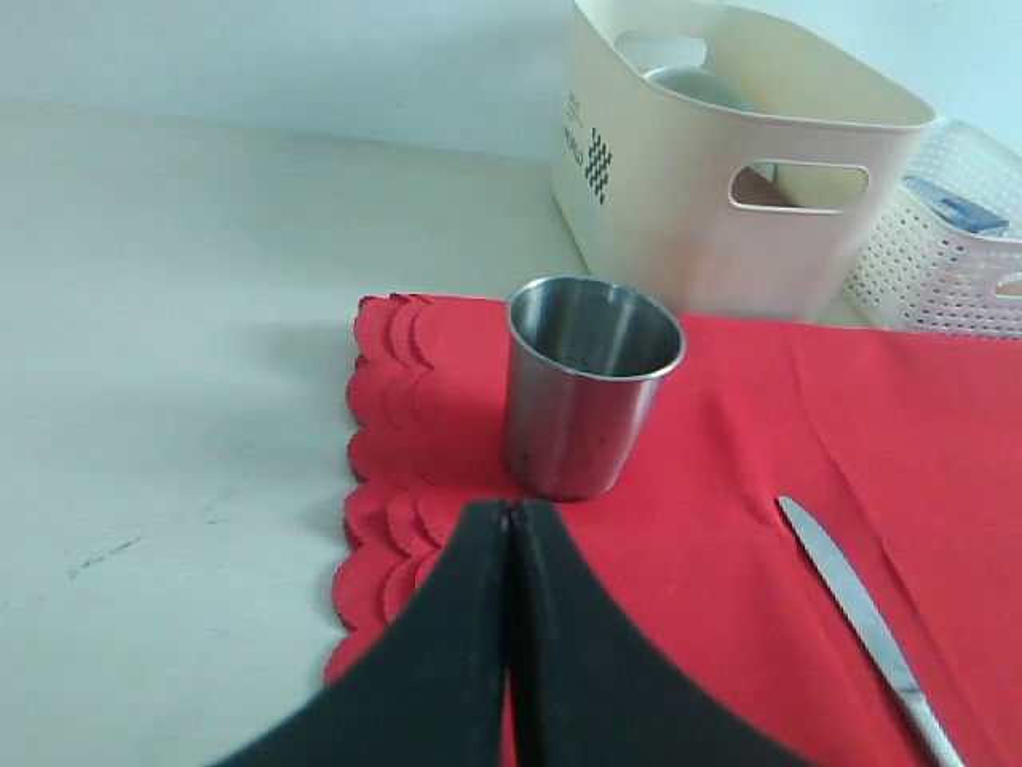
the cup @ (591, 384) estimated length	3.8 inches
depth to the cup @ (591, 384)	11.7 inches
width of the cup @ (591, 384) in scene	2.4 inches
